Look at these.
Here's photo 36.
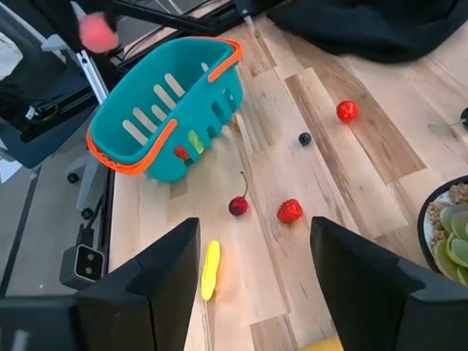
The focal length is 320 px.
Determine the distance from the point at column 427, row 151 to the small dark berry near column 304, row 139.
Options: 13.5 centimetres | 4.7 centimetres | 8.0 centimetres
13.5 centimetres
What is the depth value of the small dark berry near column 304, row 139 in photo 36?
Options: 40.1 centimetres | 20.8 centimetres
40.1 centimetres
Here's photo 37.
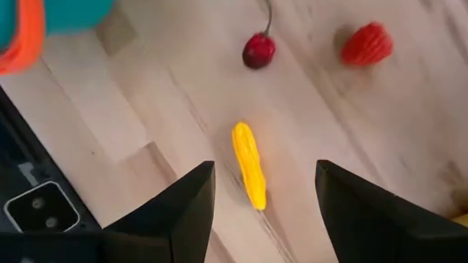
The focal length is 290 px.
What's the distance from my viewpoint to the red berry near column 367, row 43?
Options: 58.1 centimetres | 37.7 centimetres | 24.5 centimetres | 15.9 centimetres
15.9 centimetres
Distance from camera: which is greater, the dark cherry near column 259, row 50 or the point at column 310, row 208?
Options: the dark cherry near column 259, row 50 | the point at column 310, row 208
the point at column 310, row 208
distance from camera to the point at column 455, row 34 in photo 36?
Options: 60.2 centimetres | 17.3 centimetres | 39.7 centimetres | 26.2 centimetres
39.7 centimetres
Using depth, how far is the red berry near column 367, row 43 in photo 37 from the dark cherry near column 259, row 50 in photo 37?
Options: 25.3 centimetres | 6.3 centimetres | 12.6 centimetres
6.3 centimetres
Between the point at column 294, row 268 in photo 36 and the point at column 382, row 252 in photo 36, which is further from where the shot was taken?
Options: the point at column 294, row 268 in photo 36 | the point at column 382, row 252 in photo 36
the point at column 294, row 268 in photo 36
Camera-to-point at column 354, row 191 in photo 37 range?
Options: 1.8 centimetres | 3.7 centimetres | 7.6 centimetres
7.6 centimetres
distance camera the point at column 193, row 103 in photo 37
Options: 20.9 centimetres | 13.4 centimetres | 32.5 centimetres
20.9 centimetres
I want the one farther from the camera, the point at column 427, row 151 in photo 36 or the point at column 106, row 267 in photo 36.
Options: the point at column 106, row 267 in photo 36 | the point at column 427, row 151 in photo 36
the point at column 106, row 267 in photo 36
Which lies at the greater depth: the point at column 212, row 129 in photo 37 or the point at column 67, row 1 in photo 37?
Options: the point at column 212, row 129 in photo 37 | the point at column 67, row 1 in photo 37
the point at column 212, row 129 in photo 37
